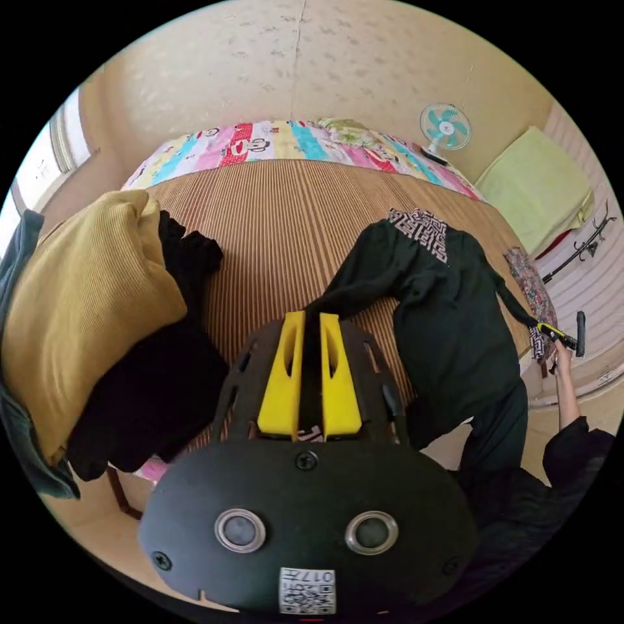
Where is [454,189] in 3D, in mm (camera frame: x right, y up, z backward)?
(827, 760, -736)

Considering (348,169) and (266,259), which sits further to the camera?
(348,169)

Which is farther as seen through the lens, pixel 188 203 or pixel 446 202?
pixel 446 202

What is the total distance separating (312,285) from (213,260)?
0.731 feet

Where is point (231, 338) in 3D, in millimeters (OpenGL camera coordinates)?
(-153, -38, -316)

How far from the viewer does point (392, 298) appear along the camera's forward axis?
1.316 feet

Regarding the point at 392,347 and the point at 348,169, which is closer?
the point at 392,347

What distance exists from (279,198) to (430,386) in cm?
62.6

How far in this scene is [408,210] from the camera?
55.1cm

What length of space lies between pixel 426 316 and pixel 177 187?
919 mm

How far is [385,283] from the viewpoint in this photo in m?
0.375

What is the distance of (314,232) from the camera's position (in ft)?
1.443

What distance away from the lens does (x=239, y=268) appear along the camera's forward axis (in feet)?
1.222

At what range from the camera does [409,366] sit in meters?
0.340

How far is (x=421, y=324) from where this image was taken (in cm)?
37.1

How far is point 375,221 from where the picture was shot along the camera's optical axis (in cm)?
49.7

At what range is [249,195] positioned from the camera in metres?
0.469

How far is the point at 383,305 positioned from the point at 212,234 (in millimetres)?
454

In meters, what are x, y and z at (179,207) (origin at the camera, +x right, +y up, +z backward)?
(-0.435, 0.355, -0.429)

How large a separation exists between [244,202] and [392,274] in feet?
1.505

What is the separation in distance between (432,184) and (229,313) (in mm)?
1111
